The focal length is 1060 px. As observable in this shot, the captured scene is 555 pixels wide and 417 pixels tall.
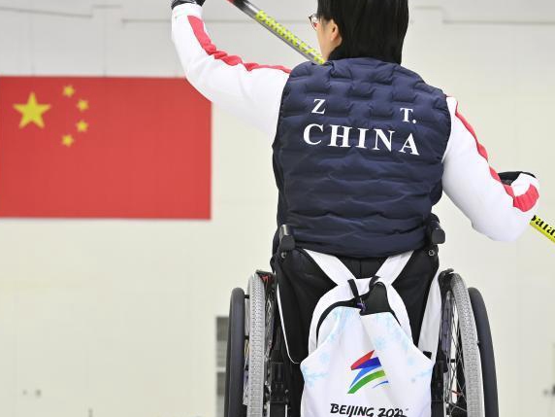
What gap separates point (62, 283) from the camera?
2076 centimetres

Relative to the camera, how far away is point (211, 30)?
2163 centimetres

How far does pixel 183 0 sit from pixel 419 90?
83 cm

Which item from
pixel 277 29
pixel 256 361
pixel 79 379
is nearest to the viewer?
pixel 256 361

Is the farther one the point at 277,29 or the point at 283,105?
the point at 277,29

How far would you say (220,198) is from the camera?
2129 cm

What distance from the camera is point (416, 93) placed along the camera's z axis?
3.06m

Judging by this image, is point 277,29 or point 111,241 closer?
point 277,29

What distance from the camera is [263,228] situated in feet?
70.2

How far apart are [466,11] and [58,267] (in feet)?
32.7

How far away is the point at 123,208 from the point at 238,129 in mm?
2822

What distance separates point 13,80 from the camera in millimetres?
21495

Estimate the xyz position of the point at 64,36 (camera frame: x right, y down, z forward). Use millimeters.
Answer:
(-4410, -3559, 21874)

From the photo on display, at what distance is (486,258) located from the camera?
2150cm

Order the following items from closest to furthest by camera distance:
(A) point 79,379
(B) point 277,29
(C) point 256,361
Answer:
(C) point 256,361
(B) point 277,29
(A) point 79,379

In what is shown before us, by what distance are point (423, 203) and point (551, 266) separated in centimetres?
1911

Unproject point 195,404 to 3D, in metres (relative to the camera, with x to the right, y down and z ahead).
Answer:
(-1.59, 3.81, 20.53)

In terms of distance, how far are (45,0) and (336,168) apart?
20.3 m

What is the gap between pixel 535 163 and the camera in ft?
71.7

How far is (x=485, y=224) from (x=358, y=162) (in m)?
0.47

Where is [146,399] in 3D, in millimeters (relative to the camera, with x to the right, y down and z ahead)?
(-2553, 3715, 20496)

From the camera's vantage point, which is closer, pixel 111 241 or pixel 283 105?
pixel 283 105

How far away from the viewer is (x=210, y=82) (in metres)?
3.16
